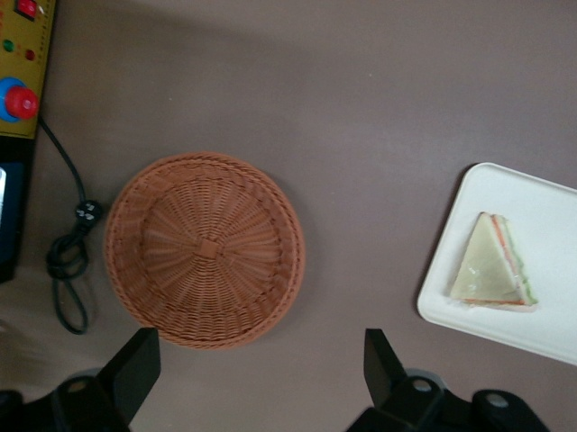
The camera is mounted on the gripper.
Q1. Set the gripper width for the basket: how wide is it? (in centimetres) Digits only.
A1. 29.2

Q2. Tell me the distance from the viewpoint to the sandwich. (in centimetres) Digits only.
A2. 55.9

